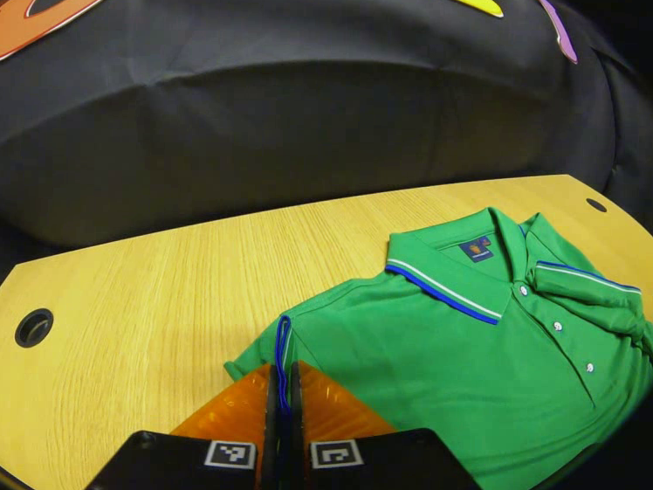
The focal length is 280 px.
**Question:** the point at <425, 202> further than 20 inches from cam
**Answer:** No.

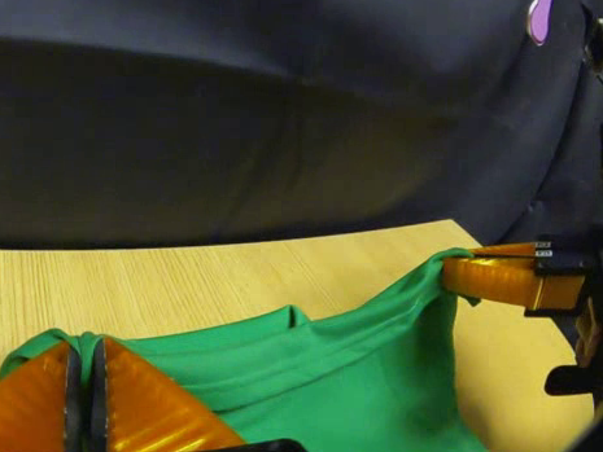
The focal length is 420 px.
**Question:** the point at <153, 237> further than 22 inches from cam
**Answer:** No.

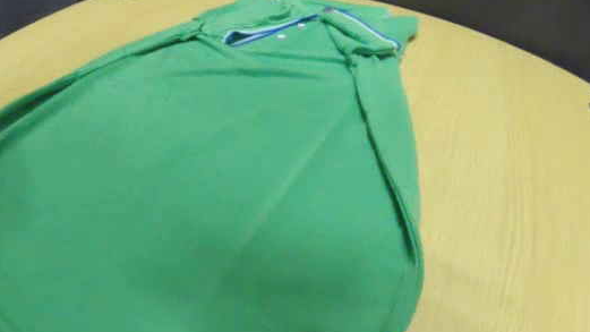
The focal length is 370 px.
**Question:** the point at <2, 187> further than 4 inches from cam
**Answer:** Yes.

